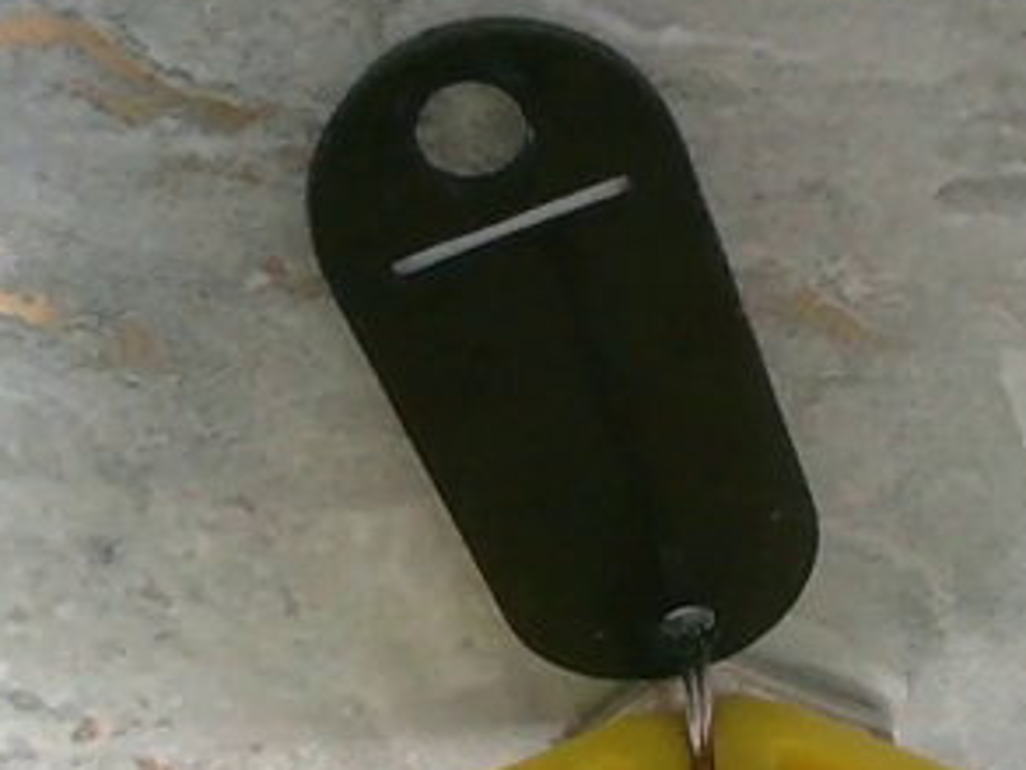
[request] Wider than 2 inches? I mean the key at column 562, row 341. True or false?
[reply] false
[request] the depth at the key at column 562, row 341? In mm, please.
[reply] Approximately 82 millimeters.
